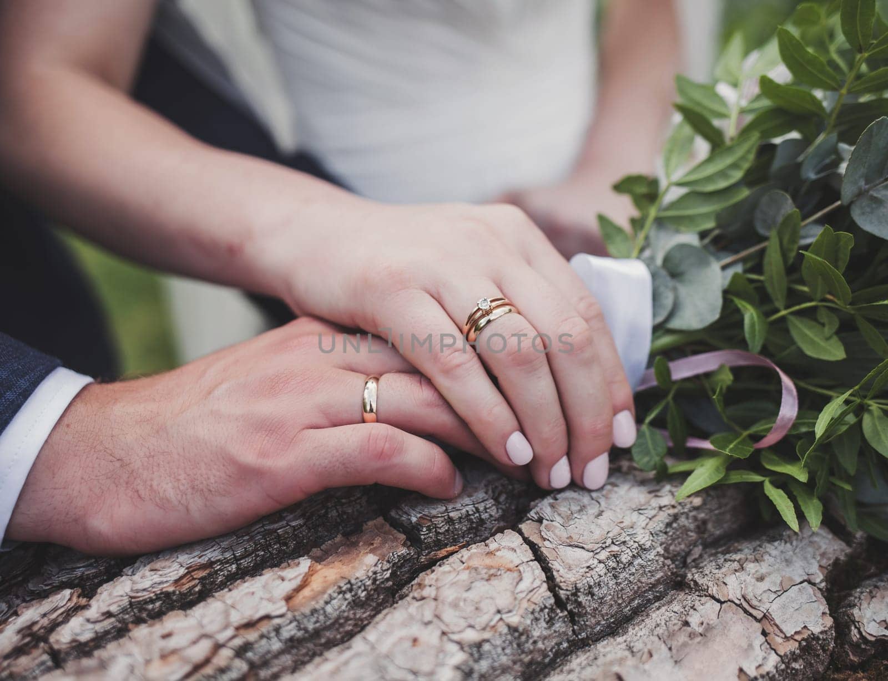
The pink ribbon has a depth from the camera of 309 millimetres.
